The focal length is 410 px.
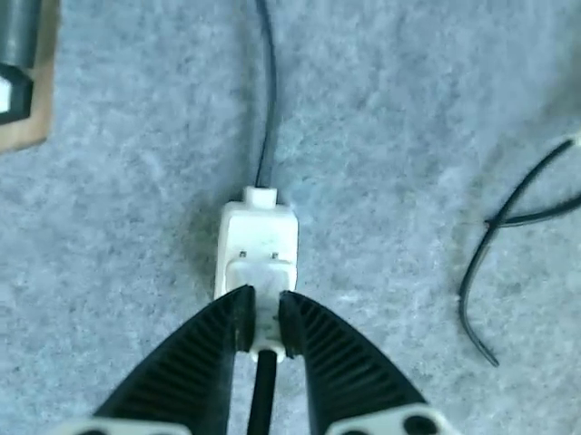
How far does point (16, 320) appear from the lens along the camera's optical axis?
0.159 m

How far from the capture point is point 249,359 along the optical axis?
0.183 metres

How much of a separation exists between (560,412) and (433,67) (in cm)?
20.3

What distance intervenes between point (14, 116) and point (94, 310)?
0.253 feet

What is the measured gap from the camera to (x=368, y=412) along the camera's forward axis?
8.0 cm

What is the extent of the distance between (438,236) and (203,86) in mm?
116

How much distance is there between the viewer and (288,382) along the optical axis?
190mm

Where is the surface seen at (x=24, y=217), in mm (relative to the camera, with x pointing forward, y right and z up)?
(149, -100, 0)

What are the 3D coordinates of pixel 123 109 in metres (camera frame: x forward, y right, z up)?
(0.145, -0.062, 0.038)

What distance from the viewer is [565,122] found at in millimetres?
178

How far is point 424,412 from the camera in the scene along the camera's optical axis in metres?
0.078

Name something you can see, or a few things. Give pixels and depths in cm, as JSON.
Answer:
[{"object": "white socket", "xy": [258, 233], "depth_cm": 14.0}, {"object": "carpet", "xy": [409, 109], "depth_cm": 16.4}, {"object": "plug", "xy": [263, 333], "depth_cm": 12.2}]

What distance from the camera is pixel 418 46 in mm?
158

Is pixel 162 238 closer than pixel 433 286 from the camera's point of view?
Yes

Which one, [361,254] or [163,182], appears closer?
[163,182]

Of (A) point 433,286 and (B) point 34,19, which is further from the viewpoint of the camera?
(A) point 433,286

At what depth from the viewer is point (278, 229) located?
14.1 centimetres

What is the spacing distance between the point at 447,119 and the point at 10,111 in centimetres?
16.0
